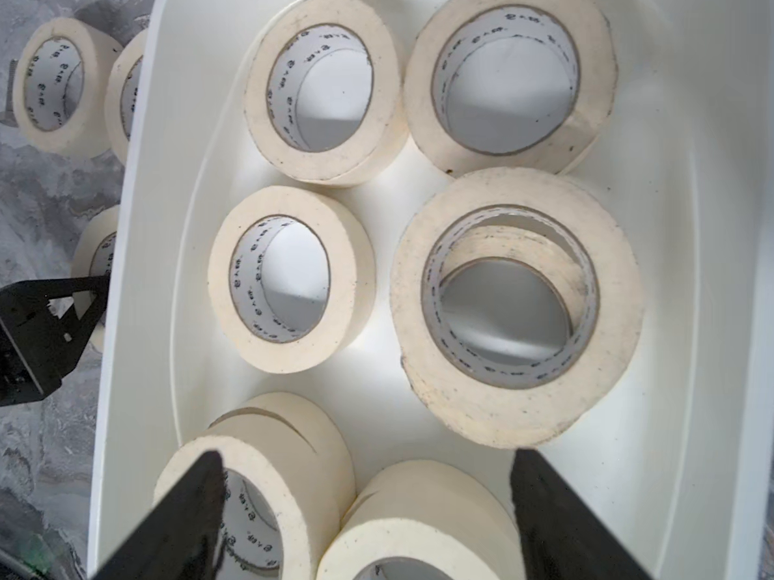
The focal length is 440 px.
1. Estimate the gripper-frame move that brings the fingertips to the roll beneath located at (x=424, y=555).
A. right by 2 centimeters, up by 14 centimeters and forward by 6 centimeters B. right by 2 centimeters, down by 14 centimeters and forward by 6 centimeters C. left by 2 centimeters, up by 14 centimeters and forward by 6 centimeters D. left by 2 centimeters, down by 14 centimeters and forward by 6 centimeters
B.
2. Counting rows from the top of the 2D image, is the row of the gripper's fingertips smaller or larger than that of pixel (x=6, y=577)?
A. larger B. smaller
B.
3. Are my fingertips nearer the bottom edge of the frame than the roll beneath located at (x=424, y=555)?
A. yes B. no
B.
